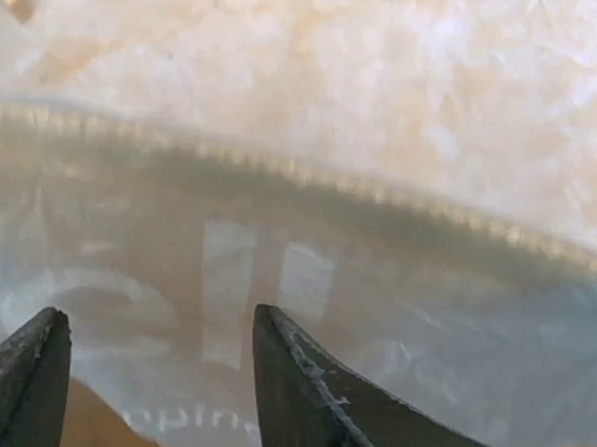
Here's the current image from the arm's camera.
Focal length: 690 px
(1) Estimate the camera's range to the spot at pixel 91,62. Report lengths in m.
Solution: 0.444
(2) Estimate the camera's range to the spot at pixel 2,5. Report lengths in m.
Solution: 0.455
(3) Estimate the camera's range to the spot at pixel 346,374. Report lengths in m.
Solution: 0.107
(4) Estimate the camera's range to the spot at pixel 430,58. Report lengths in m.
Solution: 0.442
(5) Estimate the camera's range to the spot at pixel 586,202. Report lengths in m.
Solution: 0.421
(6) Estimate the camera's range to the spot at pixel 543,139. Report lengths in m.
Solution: 0.429
